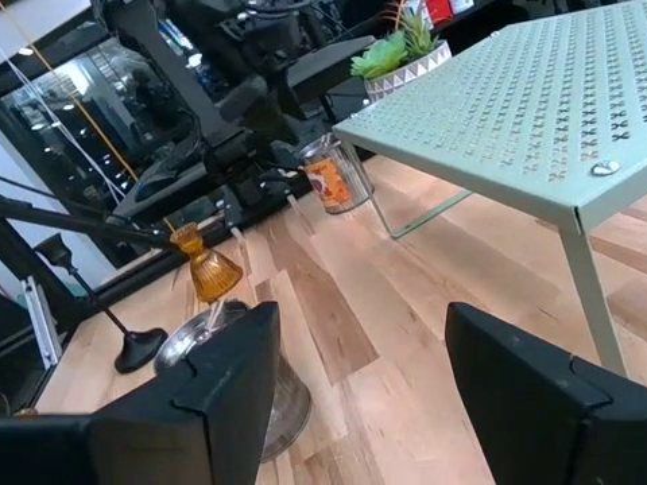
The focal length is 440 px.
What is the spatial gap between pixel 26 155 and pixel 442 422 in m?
3.70

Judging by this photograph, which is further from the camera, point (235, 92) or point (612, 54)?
point (235, 92)

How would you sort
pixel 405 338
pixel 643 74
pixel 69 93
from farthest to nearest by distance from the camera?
pixel 69 93, pixel 405 338, pixel 643 74

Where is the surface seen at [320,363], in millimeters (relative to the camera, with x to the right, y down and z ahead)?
(-3, 101, 372)

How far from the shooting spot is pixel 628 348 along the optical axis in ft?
0.84

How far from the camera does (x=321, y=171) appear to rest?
1.918 feet

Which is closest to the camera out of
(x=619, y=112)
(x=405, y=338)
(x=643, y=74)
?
(x=619, y=112)

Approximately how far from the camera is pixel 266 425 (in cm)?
9.3

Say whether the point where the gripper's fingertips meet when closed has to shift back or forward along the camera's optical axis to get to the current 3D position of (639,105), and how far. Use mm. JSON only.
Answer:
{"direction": "forward", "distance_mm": 85}

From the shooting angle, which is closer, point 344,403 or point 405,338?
point 344,403

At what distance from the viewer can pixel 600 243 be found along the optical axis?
33.9 cm

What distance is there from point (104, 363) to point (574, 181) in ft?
1.93

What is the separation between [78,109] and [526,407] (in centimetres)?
377.5

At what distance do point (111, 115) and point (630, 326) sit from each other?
3664 mm

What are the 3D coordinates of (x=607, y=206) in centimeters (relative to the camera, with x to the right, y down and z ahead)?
(10.2, -1.3, 16.0)

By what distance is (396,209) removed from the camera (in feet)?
1.81

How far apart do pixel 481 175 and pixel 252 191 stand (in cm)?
58.5

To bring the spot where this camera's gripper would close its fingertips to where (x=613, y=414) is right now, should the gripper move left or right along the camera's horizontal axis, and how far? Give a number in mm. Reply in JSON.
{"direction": "right", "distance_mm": 28}

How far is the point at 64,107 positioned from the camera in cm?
318.0

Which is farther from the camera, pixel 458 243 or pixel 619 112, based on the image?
pixel 458 243

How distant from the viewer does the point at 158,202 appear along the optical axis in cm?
105.4

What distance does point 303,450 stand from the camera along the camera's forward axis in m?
0.30

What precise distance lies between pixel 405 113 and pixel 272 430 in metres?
0.26

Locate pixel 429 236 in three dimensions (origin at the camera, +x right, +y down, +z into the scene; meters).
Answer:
(0.110, -0.006, 0.464)

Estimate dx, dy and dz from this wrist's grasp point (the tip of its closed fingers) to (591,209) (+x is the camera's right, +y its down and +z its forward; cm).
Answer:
(8.7, -3.0, 5.0)

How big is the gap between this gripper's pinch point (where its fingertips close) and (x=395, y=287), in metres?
0.31

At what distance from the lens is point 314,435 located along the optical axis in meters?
0.31
